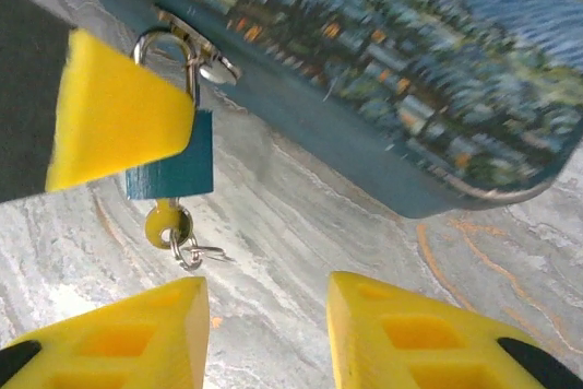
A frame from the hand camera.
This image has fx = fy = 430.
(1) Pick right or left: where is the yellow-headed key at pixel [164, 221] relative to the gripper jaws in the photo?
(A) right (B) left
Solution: B
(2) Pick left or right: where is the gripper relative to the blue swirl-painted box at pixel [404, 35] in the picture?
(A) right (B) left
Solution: B
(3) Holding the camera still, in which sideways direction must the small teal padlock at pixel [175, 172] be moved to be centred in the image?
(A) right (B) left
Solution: A
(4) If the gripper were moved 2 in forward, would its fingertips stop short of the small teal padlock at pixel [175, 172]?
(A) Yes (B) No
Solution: B
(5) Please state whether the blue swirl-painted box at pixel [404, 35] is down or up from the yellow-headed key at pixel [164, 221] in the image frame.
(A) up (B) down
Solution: A
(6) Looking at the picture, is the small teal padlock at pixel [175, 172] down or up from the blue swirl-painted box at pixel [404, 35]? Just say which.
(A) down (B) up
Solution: A
